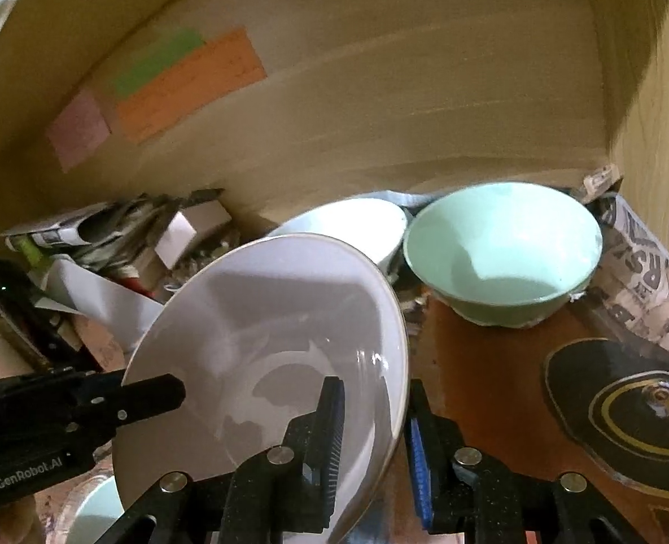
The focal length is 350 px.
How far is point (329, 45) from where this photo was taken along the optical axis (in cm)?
27.3

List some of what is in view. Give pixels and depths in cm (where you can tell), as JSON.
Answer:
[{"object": "gold ring", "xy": [648, 409]}, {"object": "wooden cupboard", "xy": [434, 100], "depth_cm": 28.6}, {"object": "mint green bowl", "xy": [502, 251], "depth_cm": 27.3}]

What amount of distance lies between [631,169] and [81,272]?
0.578m

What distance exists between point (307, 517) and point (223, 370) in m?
0.140

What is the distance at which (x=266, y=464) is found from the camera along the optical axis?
7.2 centimetres

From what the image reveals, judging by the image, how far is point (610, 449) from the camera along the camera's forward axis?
123 mm

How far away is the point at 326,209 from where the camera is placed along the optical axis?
0.359 m

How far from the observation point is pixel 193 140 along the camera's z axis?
1.196 feet

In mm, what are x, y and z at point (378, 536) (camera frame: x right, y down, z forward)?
(20, 135, 141)

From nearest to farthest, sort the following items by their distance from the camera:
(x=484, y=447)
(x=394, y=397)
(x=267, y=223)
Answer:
(x=394, y=397)
(x=484, y=447)
(x=267, y=223)

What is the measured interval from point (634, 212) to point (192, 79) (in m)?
0.449

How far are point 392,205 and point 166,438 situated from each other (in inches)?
10.11

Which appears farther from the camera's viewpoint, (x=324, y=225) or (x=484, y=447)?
(x=324, y=225)

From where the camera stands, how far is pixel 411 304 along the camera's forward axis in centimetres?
27.4

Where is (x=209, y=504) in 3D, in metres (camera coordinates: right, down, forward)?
(-0.030, 0.052, 0.064)

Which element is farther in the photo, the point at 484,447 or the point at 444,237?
the point at 444,237

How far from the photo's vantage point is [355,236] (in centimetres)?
34.3

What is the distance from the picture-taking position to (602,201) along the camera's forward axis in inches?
10.41
